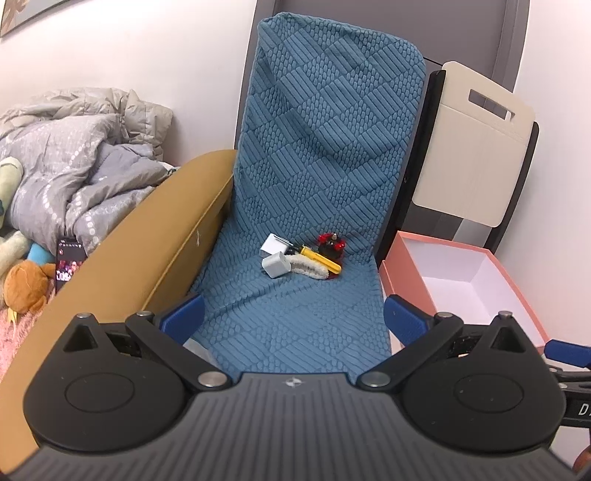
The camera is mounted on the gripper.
Question: Out of the tan padded bed rail and the red-and-black toy, which one is the farther away?
Answer: the red-and-black toy

Question: Out of the empty pink box and the blue quilted seat, which one is the farther away?
Answer: the empty pink box

Question: How far away from the viewer does the grey duvet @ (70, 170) sit (centimeters)?
Answer: ~45.5 cm

Question: What distance separates the folded cream chair from the camera (centimeters)?
Answer: ~50.1 cm

Question: Hey, how wide's the white charger cube (centimeters)?
Answer: ~5.0 cm

Question: How far is it from the grey duvet over to the white charger cube @ (274, 265) (centimeters)?
Answer: ~51.4 cm

Question: what is distance of the white charger cube to the camera
Measure in centimeters.
Answer: ~54.2 cm

